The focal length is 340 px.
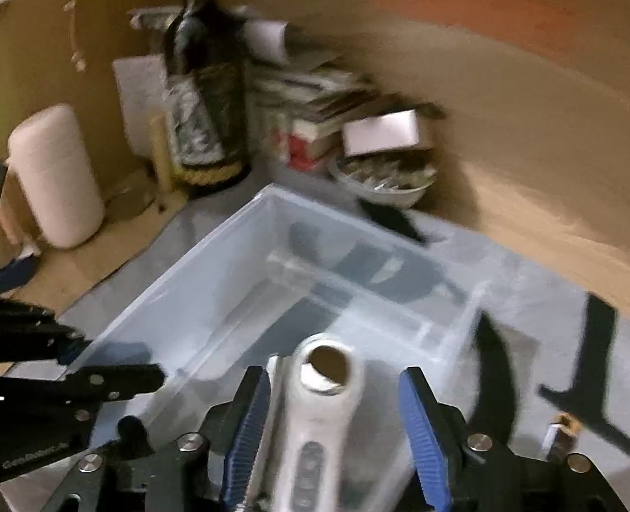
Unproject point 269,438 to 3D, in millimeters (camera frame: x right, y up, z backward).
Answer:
(-27, -102, -174)

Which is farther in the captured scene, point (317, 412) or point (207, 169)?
point (207, 169)

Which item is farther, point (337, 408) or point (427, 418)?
point (337, 408)

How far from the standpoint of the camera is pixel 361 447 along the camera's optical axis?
0.186m

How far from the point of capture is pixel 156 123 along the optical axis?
0.348 meters

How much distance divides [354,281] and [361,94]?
21.6cm

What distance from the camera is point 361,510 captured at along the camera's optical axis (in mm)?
156

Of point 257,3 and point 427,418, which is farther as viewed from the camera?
point 257,3

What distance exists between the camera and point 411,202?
340mm

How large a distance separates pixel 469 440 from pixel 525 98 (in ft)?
1.094

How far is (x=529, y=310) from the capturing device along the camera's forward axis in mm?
263

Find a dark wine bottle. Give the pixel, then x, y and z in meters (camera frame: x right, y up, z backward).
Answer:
(204, 90), at (-0.094, 0.142, -0.259)

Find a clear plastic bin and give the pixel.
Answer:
(207, 291)

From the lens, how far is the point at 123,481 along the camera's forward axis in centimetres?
6.0

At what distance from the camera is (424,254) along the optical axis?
0.201 metres

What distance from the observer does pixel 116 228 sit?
0.358m

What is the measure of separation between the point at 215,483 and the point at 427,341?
0.200 metres

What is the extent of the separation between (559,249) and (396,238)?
25.4 cm

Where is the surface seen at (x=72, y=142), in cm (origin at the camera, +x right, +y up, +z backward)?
(-25.0, 12.3, -27.8)

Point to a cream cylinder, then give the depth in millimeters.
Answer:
(56, 177), 276 millimeters
